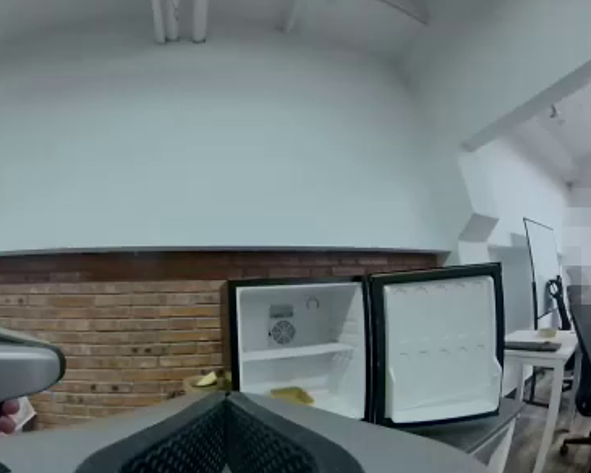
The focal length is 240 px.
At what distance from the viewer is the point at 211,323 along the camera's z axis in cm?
104.6

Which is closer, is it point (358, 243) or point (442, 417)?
point (442, 417)

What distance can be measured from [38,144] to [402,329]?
5.749 feet

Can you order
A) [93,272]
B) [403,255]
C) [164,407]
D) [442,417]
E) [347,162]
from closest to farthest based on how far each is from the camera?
[164,407] < [442,417] < [93,272] < [347,162] < [403,255]

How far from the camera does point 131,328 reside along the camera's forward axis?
891 mm

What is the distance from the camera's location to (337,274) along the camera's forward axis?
138.5 centimetres

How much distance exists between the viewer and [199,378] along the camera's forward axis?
0.931m

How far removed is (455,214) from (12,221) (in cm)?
257.4

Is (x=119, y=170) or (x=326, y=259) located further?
(x=326, y=259)

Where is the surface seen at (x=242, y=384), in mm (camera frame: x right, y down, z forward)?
(-126, 384, 554)

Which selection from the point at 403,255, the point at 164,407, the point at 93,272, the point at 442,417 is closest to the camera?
the point at 164,407

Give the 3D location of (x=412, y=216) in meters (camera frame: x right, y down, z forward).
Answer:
(0.745, -0.137, 1.569)

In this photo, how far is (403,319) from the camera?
68.1cm

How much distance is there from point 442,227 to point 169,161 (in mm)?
1761

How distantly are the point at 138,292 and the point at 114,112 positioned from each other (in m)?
0.946

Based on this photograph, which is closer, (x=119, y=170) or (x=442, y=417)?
(x=442, y=417)

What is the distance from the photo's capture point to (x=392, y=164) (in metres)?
1.619

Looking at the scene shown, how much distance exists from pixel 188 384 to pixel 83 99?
5.138ft

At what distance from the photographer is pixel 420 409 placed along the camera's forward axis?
60.0 centimetres

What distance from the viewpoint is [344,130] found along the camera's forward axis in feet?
4.986

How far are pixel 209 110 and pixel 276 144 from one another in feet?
1.302

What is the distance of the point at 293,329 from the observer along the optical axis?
849 millimetres

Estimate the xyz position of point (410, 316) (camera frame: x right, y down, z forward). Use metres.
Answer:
(0.340, 0.221, 0.681)
